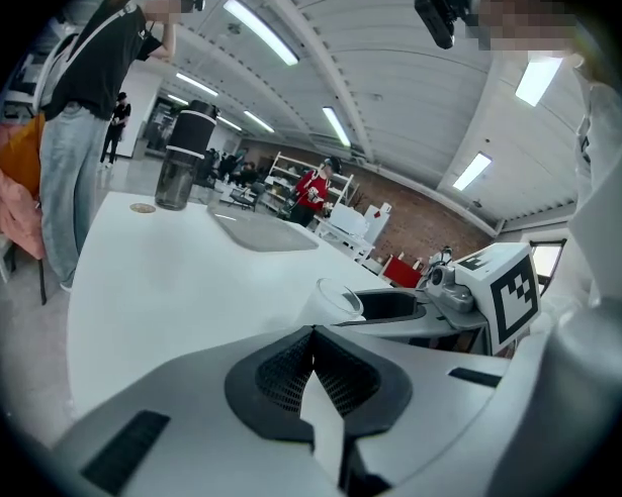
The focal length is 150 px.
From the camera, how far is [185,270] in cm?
17.9

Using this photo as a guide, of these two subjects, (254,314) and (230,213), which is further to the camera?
(230,213)

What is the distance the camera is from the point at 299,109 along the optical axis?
3118 millimetres

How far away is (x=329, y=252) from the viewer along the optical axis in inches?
25.38

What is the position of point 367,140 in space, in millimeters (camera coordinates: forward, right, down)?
(3048, 1320, -2551)

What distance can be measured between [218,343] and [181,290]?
0.082 meters

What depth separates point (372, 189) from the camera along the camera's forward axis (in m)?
3.954

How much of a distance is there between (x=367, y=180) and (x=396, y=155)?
1099 mm

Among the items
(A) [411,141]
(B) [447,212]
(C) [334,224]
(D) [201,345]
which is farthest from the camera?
(B) [447,212]

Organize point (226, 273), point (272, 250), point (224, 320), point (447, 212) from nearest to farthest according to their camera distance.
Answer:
point (224, 320), point (226, 273), point (272, 250), point (447, 212)

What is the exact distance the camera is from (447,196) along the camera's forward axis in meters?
2.924

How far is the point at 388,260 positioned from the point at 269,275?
150.70 inches

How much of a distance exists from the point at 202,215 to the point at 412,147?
372.9 cm

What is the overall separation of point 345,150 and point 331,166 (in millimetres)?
2712

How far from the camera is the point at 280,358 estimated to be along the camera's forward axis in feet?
0.230

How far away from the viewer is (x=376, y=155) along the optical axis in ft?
11.788

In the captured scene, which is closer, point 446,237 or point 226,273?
point 226,273

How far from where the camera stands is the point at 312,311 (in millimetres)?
152

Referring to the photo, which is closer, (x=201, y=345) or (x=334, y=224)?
(x=201, y=345)

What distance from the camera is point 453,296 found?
3.91 inches

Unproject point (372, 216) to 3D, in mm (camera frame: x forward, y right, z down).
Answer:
(3471, 1475, -768)

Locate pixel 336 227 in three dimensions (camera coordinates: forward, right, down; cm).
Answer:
(177.6, 29.7, -24.5)

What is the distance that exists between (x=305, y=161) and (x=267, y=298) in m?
5.604
